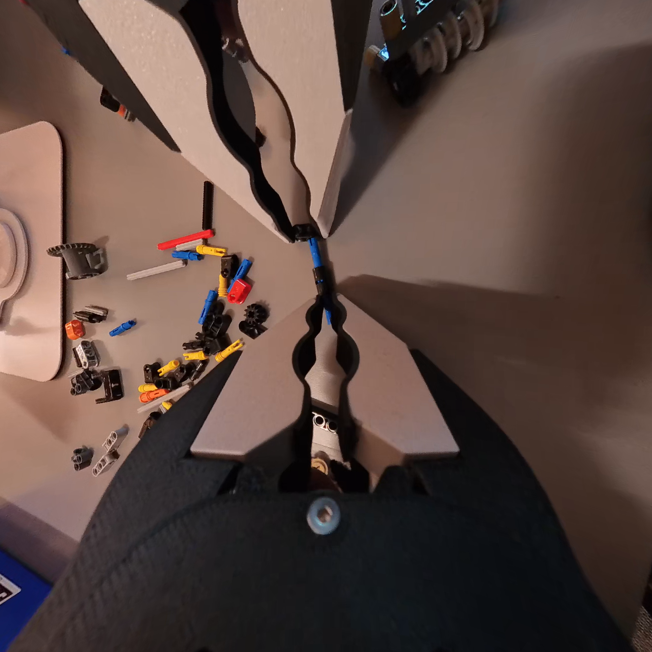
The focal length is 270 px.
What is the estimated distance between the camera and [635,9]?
107 mm

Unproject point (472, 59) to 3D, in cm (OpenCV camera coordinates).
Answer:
(6.8, -12.4, 12.7)

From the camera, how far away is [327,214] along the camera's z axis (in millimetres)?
136

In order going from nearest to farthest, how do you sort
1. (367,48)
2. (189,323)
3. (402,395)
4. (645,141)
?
(402,395), (645,141), (367,48), (189,323)

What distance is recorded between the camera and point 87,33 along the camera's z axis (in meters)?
0.077

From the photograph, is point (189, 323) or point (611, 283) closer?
point (611, 283)

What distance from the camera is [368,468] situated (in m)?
0.073

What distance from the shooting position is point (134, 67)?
0.083 metres

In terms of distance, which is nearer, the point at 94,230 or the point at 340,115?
the point at 340,115

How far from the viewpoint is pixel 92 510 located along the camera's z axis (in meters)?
0.235

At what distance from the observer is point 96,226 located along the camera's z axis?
222 millimetres

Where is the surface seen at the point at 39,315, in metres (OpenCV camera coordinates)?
(-0.259, -0.010, 0.247)

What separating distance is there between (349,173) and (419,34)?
5.8 centimetres

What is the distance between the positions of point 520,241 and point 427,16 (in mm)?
98

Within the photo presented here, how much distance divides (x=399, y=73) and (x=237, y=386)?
0.148 m

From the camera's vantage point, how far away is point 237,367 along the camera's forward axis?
8.8 cm

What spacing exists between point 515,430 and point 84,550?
5.98 inches

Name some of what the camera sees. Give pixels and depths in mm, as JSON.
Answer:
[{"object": "red bush", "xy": [240, 291], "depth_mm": 167}, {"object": "pale grey axle", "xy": [156, 270], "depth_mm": 194}, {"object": "slim blue pin", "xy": [315, 251], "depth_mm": 150}, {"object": "matte grey tabletop", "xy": [494, 211], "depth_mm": 126}, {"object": "red axle", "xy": [186, 240], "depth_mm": 185}, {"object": "black sleeve", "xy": [319, 276], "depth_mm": 148}]
